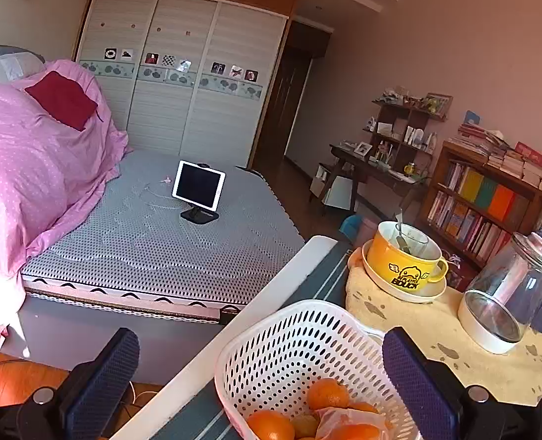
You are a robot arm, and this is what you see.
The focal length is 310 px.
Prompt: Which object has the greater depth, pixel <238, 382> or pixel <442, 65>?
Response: pixel <442, 65>

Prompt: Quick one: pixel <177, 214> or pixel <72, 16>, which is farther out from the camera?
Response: pixel <72, 16>

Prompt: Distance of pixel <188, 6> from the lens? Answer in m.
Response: 2.76

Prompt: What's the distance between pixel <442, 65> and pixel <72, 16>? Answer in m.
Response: 3.69

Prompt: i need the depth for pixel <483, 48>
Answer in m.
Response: 1.64

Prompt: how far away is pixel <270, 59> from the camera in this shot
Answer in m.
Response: 3.21

